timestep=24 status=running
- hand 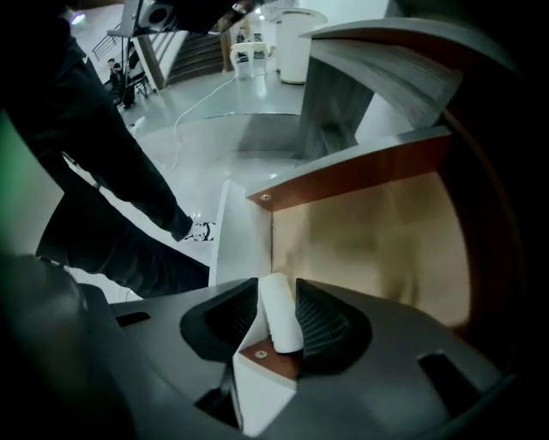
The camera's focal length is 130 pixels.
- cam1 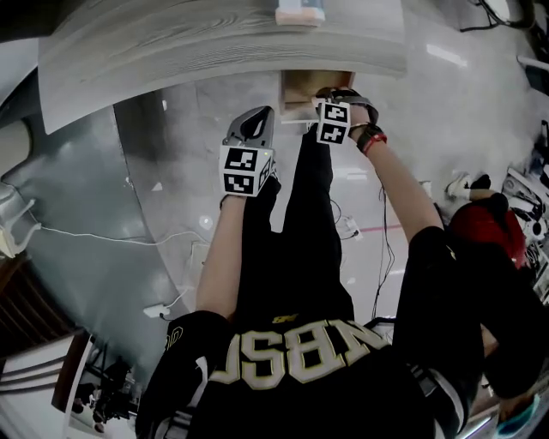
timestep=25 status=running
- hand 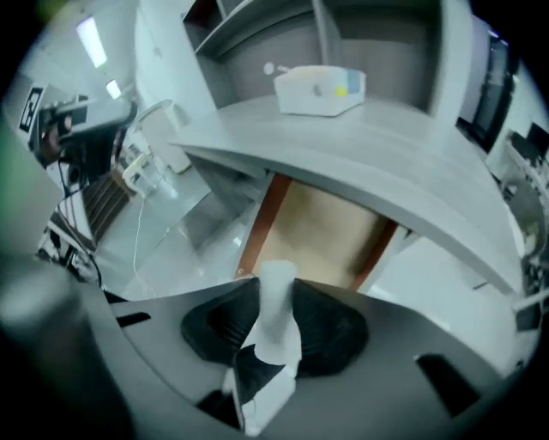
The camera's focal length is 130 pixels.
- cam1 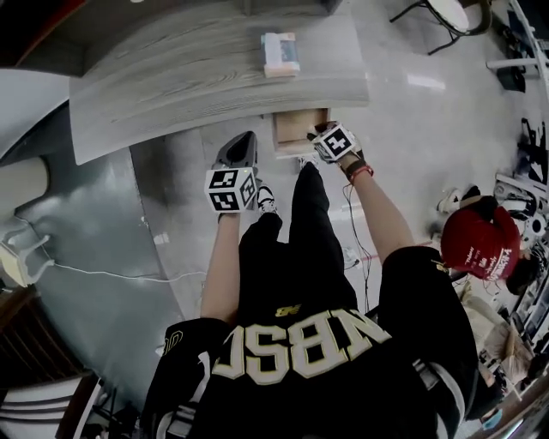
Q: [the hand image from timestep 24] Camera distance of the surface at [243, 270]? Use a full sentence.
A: The distance from the camera to the surface at [243, 270] is 0.132 m.
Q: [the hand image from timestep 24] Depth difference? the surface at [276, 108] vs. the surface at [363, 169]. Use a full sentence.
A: The surface at [276, 108] is farther from the camera than the surface at [363, 169] by 0.531 m.
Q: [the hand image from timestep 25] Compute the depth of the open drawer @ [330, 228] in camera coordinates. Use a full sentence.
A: The z-distance from the camera to the open drawer @ [330, 228] is 0.189 m.
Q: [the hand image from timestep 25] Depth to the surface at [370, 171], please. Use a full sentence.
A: From the lens, the surface at [370, 171] is about 0.059 m away.
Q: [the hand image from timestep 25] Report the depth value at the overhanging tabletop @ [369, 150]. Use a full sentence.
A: Relative to the camera, the overhanging tabletop @ [369, 150] sits at a depth of 0.069 m.
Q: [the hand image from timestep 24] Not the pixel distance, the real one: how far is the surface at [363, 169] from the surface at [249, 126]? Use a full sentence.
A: The Euclidean distance from the surface at [363, 169] to the surface at [249, 126] measures 0.776 m.
